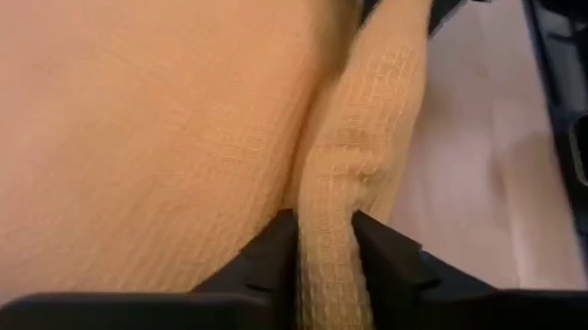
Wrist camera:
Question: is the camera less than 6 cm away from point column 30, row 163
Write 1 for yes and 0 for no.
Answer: 0

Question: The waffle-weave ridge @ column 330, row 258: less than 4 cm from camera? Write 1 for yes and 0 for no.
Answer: 0

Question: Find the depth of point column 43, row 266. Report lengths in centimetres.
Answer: 10.2 cm

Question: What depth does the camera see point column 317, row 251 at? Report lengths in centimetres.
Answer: 9.2 cm

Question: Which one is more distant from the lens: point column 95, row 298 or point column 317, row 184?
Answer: Point column 317, row 184

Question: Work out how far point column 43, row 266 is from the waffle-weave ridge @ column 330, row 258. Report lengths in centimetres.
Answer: 9.4 cm

